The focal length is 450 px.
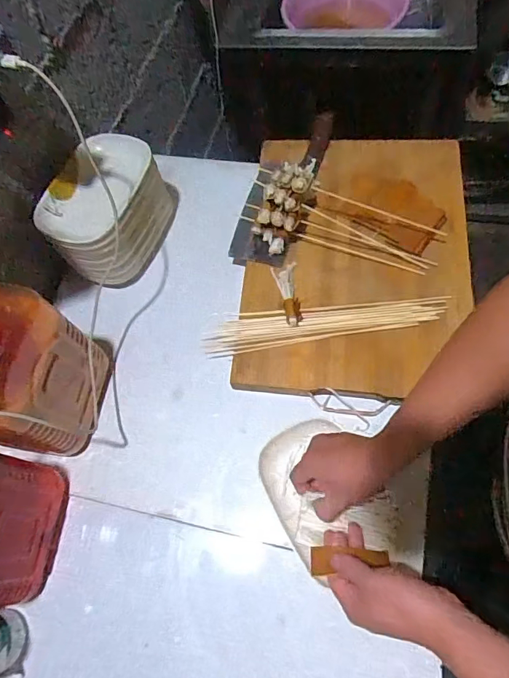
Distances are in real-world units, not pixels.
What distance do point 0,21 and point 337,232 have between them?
0.511 meters

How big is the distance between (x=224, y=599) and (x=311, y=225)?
0.517 metres

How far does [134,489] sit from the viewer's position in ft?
1.944

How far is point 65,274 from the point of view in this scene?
71.6 cm

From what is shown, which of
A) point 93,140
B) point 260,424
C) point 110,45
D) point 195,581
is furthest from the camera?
point 110,45

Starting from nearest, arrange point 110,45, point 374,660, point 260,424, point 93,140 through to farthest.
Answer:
point 374,660
point 260,424
point 93,140
point 110,45

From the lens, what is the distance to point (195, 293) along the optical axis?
0.719m

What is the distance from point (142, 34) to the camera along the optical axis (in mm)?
880

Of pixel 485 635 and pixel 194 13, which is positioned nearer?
pixel 485 635

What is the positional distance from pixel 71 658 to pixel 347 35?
4.111 feet

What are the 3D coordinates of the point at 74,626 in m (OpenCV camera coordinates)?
(-0.214, 0.341, 0.534)

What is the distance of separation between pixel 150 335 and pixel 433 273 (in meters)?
0.426

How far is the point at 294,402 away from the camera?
61.9 cm

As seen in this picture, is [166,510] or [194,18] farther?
[194,18]

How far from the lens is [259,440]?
0.609 metres

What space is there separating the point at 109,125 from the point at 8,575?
72.9cm

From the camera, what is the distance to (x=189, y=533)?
1.856 ft

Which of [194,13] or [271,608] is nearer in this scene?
[271,608]

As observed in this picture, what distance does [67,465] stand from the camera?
616 mm

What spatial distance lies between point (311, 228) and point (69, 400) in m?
0.415

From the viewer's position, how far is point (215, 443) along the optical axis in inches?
24.04

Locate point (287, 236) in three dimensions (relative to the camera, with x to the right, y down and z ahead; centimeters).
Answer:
(4.9, -15.3, 67.1)

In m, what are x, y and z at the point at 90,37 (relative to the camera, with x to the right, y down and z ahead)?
(-0.268, -0.491, 0.734)
